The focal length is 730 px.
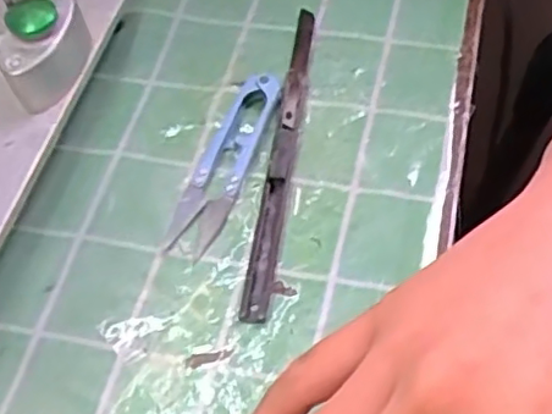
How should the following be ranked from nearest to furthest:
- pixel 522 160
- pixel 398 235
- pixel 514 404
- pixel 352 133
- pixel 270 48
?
pixel 514 404 → pixel 398 235 → pixel 352 133 → pixel 270 48 → pixel 522 160

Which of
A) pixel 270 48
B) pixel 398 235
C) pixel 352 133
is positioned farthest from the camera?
pixel 270 48

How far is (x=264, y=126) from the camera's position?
353 mm

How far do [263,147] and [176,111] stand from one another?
5.3 cm

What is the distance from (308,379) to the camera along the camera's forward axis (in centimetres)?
21.8

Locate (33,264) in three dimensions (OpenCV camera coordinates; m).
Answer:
(-0.106, 0.026, 0.326)

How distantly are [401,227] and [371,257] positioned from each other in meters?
0.02

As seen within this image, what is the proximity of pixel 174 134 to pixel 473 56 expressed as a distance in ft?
0.51

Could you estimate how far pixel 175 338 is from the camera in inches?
11.76

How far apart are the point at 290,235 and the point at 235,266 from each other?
28 mm

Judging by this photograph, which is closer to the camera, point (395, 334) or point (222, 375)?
point (395, 334)

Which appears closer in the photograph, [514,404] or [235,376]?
[514,404]

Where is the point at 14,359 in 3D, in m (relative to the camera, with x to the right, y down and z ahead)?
(-0.106, 0.062, 0.300)

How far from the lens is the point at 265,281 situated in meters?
0.31

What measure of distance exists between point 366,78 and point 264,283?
12.4cm

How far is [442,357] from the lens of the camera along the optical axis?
0.18 meters

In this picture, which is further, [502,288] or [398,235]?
[398,235]

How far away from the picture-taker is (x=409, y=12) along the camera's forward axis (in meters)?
0.39

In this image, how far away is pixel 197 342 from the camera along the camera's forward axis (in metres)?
0.30

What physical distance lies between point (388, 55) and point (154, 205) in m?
0.14

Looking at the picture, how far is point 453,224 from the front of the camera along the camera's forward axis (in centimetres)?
31.4

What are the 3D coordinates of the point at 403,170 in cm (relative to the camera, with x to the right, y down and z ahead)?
(5.9, -1.7, 33.5)

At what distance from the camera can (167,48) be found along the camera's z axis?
1.287ft
